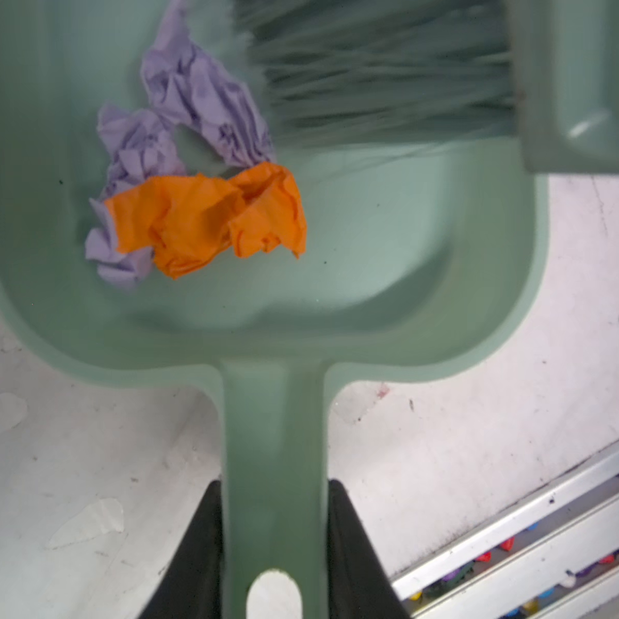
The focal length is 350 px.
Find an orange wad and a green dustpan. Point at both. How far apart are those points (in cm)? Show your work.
Orange wad: at (209, 225), depth ≈ 9.2 cm
Green dustpan: at (380, 257), depth ≈ 11.2 cm
Offset in the image plane ≈ 5.1 cm
Depth offset = 11.2 - 9.2 = 2.0 cm
Straight-line distance = √(offset in the image plane² + depth offset²) = √(5.1² + 2.0²) = 5.5 cm
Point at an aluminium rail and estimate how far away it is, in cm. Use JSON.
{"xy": [594, 483], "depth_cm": 13.7}
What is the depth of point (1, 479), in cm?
11.9
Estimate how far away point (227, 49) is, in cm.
10.1
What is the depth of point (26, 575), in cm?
12.5
